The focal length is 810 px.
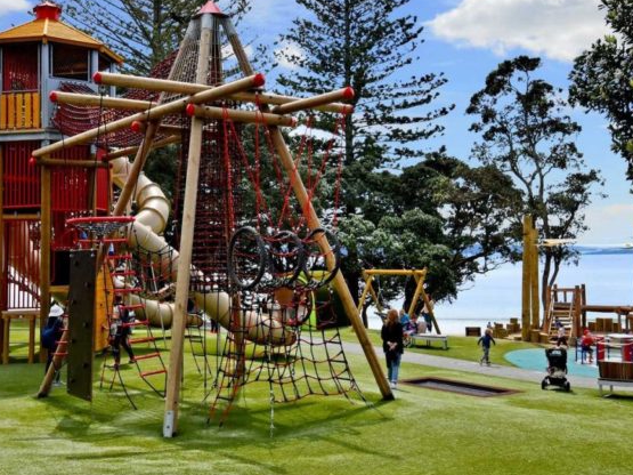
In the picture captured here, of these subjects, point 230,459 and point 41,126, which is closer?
point 230,459

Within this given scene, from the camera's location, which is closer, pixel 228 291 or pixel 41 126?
pixel 228 291

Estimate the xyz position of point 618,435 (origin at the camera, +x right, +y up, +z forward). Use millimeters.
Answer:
(3942, -2591, 10722)

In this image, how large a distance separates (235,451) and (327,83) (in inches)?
1320

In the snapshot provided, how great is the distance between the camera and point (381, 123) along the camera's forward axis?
4191 cm

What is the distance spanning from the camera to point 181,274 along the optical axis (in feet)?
33.7

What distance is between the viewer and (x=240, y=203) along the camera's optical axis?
551 inches

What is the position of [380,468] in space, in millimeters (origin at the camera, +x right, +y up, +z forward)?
(681, -2486, 8678)

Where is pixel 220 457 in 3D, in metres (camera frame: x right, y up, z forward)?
(-1.07, -2.45, 8.91)

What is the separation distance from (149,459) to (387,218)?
2876 cm

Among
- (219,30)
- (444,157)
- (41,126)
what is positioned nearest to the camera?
(219,30)

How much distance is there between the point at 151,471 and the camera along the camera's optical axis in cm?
818

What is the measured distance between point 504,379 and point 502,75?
1198 inches

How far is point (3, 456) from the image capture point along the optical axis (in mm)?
8547

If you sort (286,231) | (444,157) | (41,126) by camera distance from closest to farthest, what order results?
1. (286,231)
2. (41,126)
3. (444,157)

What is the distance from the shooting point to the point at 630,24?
1392cm

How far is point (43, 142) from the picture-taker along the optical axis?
684 inches

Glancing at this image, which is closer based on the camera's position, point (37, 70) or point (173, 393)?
point (173, 393)

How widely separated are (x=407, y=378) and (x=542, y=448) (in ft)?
23.5

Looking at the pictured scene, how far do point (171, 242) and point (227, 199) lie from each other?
6126mm

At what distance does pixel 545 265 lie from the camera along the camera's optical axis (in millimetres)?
46811

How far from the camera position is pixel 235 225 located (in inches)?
502

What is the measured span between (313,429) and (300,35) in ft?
111
